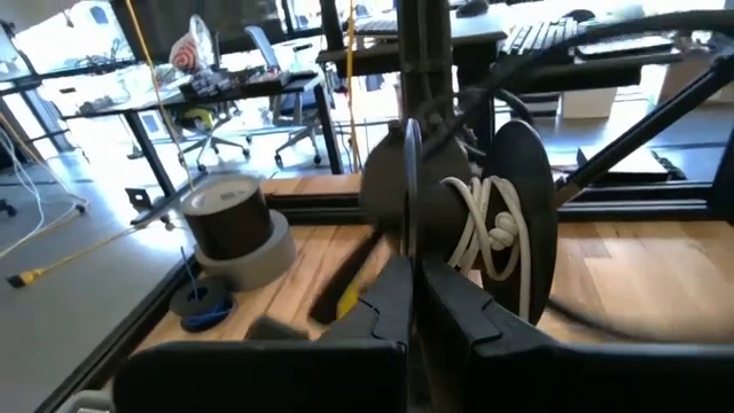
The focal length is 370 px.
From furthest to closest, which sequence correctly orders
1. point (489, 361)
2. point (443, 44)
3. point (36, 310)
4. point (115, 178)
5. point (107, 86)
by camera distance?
point (115, 178) → point (107, 86) → point (36, 310) → point (443, 44) → point (489, 361)

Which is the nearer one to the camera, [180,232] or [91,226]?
[180,232]

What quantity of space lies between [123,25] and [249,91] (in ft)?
7.17

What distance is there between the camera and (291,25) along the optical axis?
3.07 meters

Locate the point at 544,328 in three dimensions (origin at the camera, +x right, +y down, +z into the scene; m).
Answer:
(0.183, 0.125, 0.388)

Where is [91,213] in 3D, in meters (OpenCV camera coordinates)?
(-2.248, 0.030, 2.952)

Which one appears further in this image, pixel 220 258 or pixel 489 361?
pixel 220 258

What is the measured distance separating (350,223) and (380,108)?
3.15m

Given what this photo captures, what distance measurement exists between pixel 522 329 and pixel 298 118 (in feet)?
9.71

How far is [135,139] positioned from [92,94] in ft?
1.39

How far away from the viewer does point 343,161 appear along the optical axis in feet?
8.64

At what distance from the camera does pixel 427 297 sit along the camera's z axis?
83 millimetres

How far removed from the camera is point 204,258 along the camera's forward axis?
0.51m

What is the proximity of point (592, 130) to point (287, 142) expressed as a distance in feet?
7.67

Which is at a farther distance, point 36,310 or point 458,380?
point 36,310

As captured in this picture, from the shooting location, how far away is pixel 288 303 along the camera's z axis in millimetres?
478

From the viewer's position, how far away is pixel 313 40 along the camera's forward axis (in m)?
2.08

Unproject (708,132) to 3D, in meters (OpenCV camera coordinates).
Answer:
(2.266, -0.522, 2.462)

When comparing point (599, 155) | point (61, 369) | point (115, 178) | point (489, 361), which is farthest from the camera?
point (115, 178)

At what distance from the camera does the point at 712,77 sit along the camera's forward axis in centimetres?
40.3

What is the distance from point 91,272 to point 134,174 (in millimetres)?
1588

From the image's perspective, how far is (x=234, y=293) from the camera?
511 millimetres

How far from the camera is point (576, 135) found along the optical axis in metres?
2.59
